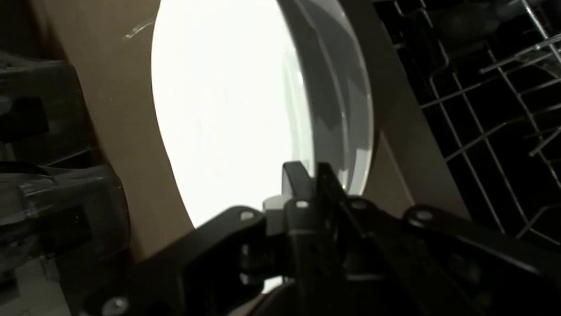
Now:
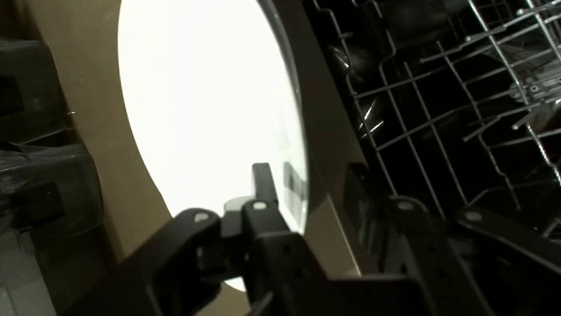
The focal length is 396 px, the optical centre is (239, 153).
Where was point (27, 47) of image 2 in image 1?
[52, 67]
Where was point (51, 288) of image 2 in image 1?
[75, 315]
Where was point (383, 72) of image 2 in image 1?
[434, 84]
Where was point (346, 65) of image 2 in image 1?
hidden
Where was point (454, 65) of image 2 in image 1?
[507, 75]
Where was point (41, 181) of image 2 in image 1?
[68, 204]
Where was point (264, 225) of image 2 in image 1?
on the gripper
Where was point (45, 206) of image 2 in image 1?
[72, 231]
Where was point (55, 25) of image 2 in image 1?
[82, 43]
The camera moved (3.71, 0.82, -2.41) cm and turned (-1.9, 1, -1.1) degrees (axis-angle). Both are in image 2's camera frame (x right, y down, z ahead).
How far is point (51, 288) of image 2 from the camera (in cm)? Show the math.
In image 1: (75, 315)
Lens distortion: small
Without the rotation = (75, 315) rotated by (1.9, -1, 1.1) degrees = (66, 298)
Shift in x = 66 - 51 = 15 px
Pixels from centre = 66 - 239 = -173 px
Depth = (focal length * move right - pixels from centre * move ahead) / shift = (396 * 3.71 - (-173) * (-2.41)) / 15 = (1469.16 - 416.93) / 15 = 1052.23 / 15 = 70.1 cm
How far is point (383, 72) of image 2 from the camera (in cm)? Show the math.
In image 1: (434, 84)
Lens distortion: small
Without the rotation = (434, 84) rotated by (1.9, -1, 1.1) degrees = (428, 75)
Shift in x = 428 - 383 = 45 px
Pixels from centre = 428 - 239 = 189 px
Depth = (focal length * move right - pixels from centre * move ahead) / shift = (396 * 3.71 - 189 * (-2.41)) / 45 = (1469.16 - (-455.49)) / 45 = 1924.65 / 45 = 42.8 cm
